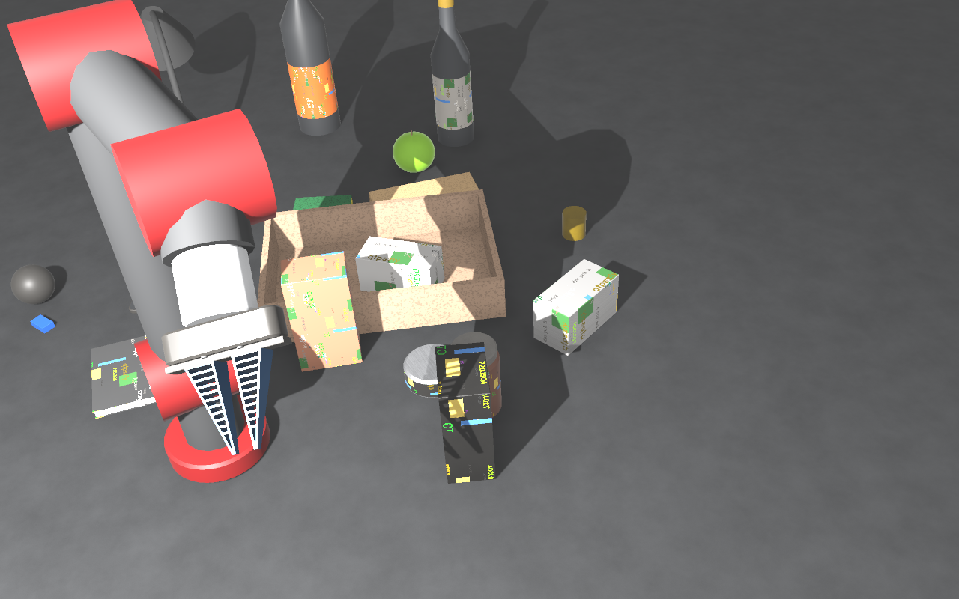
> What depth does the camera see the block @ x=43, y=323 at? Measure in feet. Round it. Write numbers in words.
five feet
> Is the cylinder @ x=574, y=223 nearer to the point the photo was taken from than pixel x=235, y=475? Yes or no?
no
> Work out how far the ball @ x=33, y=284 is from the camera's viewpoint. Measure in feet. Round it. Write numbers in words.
five feet
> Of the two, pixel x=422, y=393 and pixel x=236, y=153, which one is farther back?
pixel x=422, y=393
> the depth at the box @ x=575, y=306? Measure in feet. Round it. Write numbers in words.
four feet
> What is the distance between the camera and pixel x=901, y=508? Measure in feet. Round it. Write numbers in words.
four feet
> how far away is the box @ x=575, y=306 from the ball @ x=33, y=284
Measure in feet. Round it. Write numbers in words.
three feet
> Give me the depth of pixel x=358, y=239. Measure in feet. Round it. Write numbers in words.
five feet
